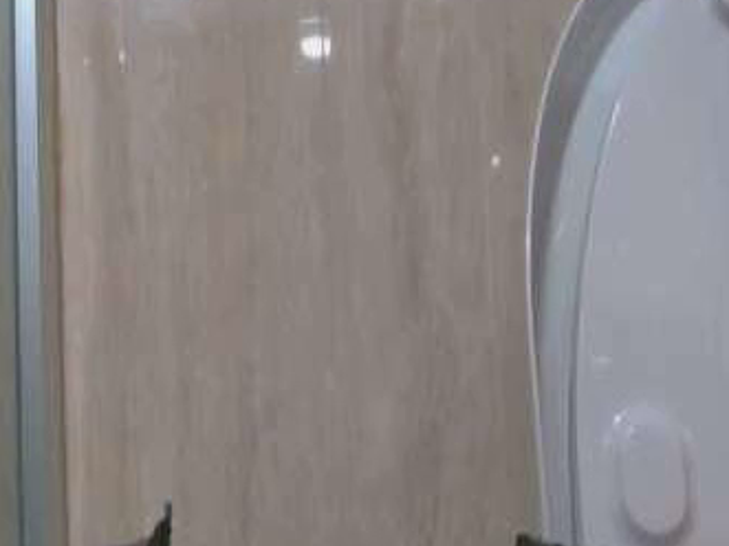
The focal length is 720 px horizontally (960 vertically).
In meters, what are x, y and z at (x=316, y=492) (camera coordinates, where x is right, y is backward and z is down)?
(-0.045, -0.642, 0.151)

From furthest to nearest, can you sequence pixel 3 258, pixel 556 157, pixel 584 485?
pixel 3 258, pixel 556 157, pixel 584 485

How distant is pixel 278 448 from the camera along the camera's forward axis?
0.649 metres

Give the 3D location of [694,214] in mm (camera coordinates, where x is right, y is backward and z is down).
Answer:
(160, -358, -20)

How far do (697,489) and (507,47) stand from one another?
1.560 ft

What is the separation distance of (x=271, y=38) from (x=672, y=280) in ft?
1.581

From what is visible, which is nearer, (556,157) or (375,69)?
(556,157)

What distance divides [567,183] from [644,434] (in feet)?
0.402

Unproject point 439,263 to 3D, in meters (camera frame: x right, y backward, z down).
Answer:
(0.070, -0.685, -0.005)

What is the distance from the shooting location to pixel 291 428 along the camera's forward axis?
653 millimetres

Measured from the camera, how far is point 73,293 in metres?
0.673

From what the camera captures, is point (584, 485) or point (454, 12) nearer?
point (584, 485)

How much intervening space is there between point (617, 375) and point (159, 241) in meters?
0.475

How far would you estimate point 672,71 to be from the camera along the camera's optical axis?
0.383 meters

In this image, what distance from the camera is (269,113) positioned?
28.00 inches

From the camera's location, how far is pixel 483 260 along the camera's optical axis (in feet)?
2.250

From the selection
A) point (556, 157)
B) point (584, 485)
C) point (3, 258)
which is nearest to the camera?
point (584, 485)

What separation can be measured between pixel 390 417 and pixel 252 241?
0.600ft

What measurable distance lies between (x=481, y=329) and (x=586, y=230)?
31.7cm

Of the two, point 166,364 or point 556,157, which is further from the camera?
point 166,364

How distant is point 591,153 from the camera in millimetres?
412

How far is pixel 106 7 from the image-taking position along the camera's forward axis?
0.726 m

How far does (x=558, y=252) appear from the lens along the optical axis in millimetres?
377
